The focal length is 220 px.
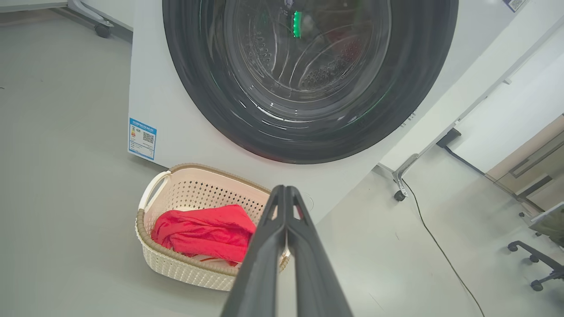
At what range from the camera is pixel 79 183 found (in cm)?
41.7

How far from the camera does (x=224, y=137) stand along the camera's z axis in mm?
530

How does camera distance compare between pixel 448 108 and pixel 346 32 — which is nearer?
pixel 346 32

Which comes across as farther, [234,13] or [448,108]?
[448,108]

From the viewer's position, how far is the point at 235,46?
413 mm

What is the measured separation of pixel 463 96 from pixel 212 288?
1209 mm

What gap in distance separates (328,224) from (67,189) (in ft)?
2.507

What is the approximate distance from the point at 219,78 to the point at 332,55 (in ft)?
0.746

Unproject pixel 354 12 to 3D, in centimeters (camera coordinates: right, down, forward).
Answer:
(12.2, -27.0, 35.7)

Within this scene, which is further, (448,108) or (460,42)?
(448,108)

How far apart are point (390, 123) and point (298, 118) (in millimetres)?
183

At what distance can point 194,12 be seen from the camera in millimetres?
360

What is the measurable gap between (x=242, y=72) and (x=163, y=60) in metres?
0.164

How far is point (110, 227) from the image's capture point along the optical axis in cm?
40.5

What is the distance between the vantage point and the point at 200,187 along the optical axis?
1.662ft

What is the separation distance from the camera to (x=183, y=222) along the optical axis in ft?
1.349

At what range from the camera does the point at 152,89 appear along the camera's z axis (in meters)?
0.467

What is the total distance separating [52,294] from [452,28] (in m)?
0.747

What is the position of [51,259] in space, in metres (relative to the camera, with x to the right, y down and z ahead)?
(-0.379, 0.149, 0.323)

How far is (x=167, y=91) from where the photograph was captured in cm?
46.8

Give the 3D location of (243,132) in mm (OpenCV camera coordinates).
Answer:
(-89, -81, 478)
